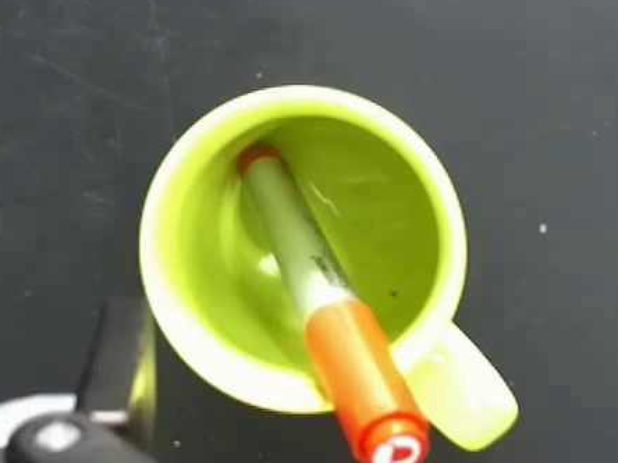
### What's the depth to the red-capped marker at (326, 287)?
From the viewpoint of this photo, the red-capped marker at (326, 287) is 10.8 inches away.

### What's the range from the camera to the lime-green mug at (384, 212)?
Relative to the camera, the lime-green mug at (384, 212) sits at a depth of 13.4 inches.

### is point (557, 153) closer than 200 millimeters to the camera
no

